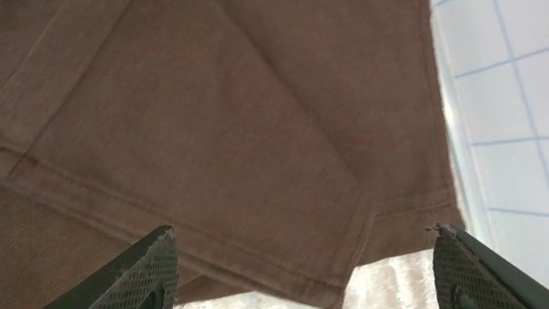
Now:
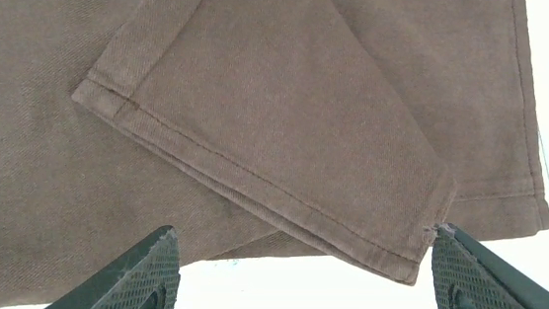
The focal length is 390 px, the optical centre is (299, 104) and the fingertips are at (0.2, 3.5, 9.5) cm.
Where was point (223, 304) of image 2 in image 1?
out of view
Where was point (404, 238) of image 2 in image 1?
[328, 265]
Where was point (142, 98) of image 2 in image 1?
[40, 153]
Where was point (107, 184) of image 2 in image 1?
[3, 251]
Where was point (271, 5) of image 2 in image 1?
[180, 42]
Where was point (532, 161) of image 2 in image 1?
[445, 173]
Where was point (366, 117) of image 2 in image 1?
[285, 149]
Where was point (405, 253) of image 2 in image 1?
[330, 280]
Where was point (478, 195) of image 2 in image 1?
[397, 211]
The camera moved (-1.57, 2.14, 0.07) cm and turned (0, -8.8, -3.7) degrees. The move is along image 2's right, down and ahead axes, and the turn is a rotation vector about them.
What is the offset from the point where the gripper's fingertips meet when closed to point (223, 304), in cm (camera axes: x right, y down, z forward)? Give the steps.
In image 1: out of view, so can't triangulate
Depth by eye: about 21.7 cm
Right of the camera = (x - centre x) * depth / focal length = (223 - 299) * 21.7 / 390 = -4.2 cm
Down from the camera = (y - centre y) * depth / focal length = (304 - 104) * 21.7 / 390 = 11.1 cm
From the fingertips = (right, down, depth) - fingertips = (-4.2, 11.1, 21.7) - (0.2, 3.5, 9.5) = (-4.4, 7.6, 12.2) cm
If I closed now, would that point be between the fingertips? no
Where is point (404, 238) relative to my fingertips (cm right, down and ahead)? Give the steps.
In image 1: (328, 265)
Lens distortion: small
With the camera's turn undone = (328, 265) rotated by (0, 8.8, 3.7) degrees = (379, 272)
Disparity in y = 272 - 238 = 34 px
Pixels from centre = 272 - 104 = 168 px
Depth = (focal length * move down - pixels from centre * move ahead) / disparity = (390 * 2.14 - 168 * 0.07) / 34 = (834.6 - 11.76) / 34 = 822.84 / 34 = 24.2 cm
Right of the camera = (x - centre x) * depth / focal length = (404 - 299) * 24.2 / 390 = 6.5 cm
Down from the camera = (y - centre y) * depth / focal length = (238 - 104) * 24.2 / 390 = 8.3 cm
From the fingertips = (right, down, depth) - fingertips = (6.5, 8.3, 24.2) - (0.2, 3.5, 9.5) = (6.3, 4.8, 14.7) cm
If I closed now, would that point be between the fingertips? no
